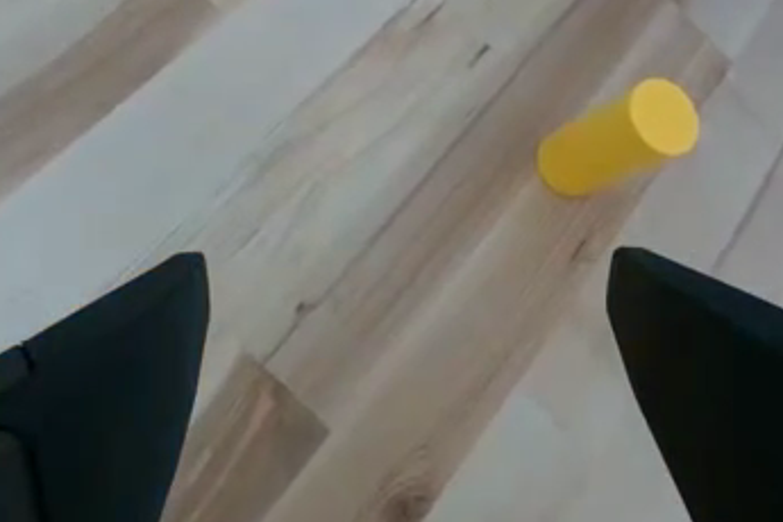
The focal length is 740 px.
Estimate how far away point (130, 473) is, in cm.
7.8
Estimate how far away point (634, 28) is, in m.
0.347
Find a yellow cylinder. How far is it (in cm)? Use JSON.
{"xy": [618, 137], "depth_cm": 26.1}
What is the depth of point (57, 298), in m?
0.235
